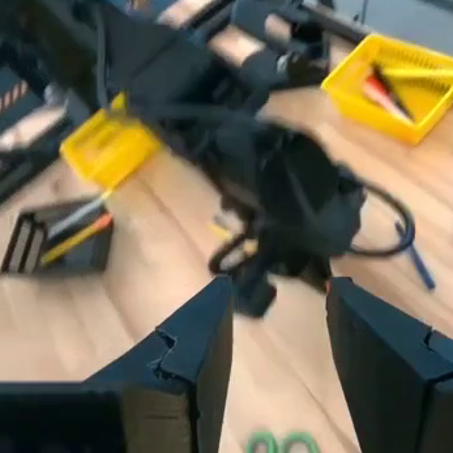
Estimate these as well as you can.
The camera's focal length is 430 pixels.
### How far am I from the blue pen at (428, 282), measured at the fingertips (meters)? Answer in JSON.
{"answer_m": 0.394}

